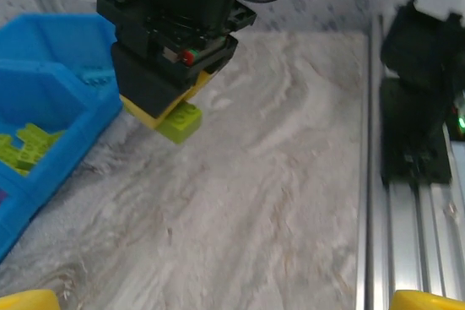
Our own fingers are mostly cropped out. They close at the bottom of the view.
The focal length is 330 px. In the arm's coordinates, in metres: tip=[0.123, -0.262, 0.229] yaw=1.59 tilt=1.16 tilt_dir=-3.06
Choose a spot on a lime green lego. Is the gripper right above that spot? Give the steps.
Lime green lego: pixel (182, 122)
Going straight down, the gripper lands: below the image
Gap right in the image ≈ -0.043 m
Gap up in the image ≈ 0.183 m
Image right, in the arm's axes = (cos(yaw), sin(yaw)) = (cos(1.59), sin(1.59)) = (-0.019, 1.000)
Image up, in the arm's axes = (-sin(yaw), cos(yaw)) = (-1.000, -0.019)
Move = gap right * image right + gap up * image up = -0.043 * (-0.019, 1.000) + 0.183 * (-1.000, -0.019) = (-0.182, -0.046) m
Target = tip + move = (0.123, -0.262) + (-0.182, -0.046) = (-0.059, -0.308) m
Distance to move = sqrt((-0.182)^2 + (-0.046)^2) = 0.188 m
Lined up (within 0.02 m)? 0.188 >= 0.02, so no
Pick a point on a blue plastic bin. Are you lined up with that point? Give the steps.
Blue plastic bin: pixel (41, 72)
Going straight down, the gripper lands: below the image
Gap right in the image ≈ -0.251 m
Gap up in the image ≈ 0.354 m
Image right, in the arm's axes = (cos(yaw), sin(yaw)) = (cos(1.59), sin(1.59)) = (-0.019, 1.000)
Image up, in the arm's axes = (-sin(yaw), cos(yaw)) = (-1.000, -0.019)
Move = gap right * image right + gap up * image up = -0.251 * (-0.019, 1.000) + 0.354 * (-1.000, -0.019) = (-0.349, -0.258) m
Target = tip + move = (0.123, -0.262) + (-0.349, -0.258) = (-0.226, -0.520) m
Distance to move = sqrt((-0.349)^2 + (-0.258)^2) = 0.434 m
Lined up (within 0.02 m)? 0.434 >= 0.02, so no
